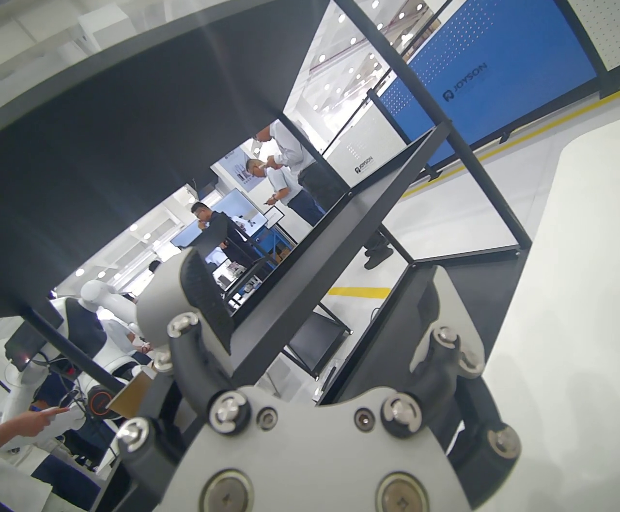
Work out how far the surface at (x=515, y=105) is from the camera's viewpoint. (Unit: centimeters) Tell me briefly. Measured from the camera, the surface at (x=515, y=105) is 160.7 cm away.
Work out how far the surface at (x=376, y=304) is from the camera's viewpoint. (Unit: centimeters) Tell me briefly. Measured from the camera, the surface at (x=376, y=304) is 149.8 cm away.
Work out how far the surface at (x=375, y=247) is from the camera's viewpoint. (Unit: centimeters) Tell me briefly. Measured from the camera, the surface at (x=375, y=247) is 194.2 cm away.
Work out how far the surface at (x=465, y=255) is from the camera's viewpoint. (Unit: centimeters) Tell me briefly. Measured from the camera, the surface at (x=465, y=255) is 62.8 cm away.
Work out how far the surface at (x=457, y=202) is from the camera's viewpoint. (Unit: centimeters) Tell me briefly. Measured from the camera, the surface at (x=457, y=202) is 176.0 cm away.
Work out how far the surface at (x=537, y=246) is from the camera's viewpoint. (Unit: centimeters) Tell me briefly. Measured from the camera, the surface at (x=537, y=246) is 21.5 cm away.
